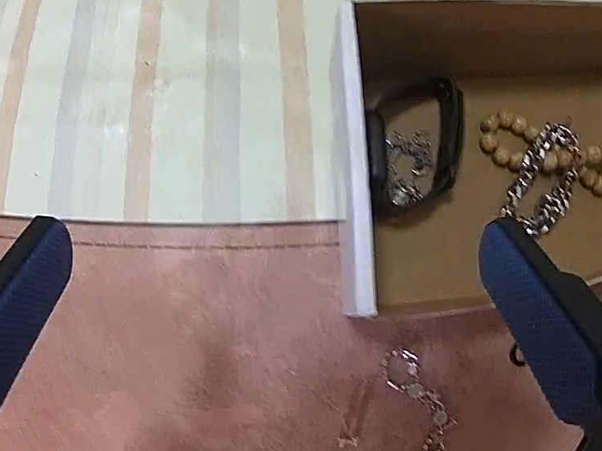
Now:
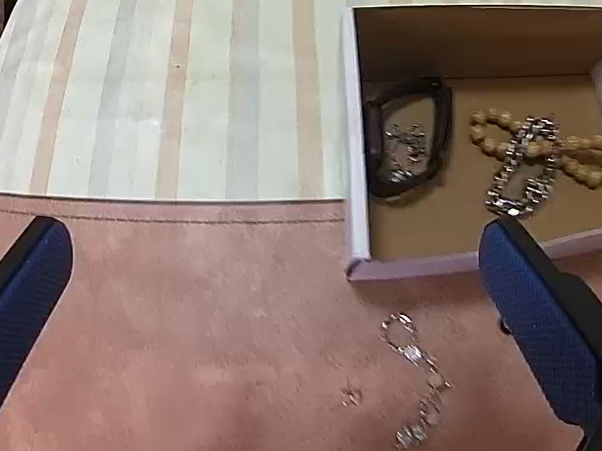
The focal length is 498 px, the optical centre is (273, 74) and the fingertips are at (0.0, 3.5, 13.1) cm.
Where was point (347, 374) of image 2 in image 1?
[344, 415]
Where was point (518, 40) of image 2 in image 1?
[537, 39]
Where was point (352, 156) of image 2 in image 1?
[354, 175]
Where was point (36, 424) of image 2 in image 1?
out of view
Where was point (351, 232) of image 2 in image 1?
[352, 263]
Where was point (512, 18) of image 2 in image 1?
[529, 14]
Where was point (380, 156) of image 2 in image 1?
[384, 173]
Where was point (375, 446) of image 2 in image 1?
out of view
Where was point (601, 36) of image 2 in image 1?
out of view
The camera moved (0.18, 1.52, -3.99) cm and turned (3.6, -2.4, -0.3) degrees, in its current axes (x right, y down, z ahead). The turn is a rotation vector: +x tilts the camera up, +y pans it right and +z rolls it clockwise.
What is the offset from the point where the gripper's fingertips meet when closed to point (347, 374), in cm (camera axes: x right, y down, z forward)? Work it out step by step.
Match in image 1: (344, 415)
Lens distortion: too large to triangulate
Depth by eye ≈ 21.1 cm
Right of the camera ≈ 3.6 cm
Down from the camera ≈ 14.8 cm
Offset = (right, down, depth) - fingertips = (3.6, 14.8, 21.1) - (0.0, 3.5, 13.1) = (3.6, 11.3, 8.0) cm
Between the fingers? no
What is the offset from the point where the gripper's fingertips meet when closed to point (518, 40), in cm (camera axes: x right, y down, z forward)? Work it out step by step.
Match in image 1: (537, 39)
Lens distortion: too large to triangulate
Depth by eye ≈ 25.1 cm
Right of the camera ≈ 13.5 cm
Down from the camera ≈ -1.9 cm
Offset = (right, down, depth) - fingertips = (13.5, -1.9, 25.1) - (0.0, 3.5, 13.1) = (13.5, -5.4, 12.0) cm
Between the fingers? no
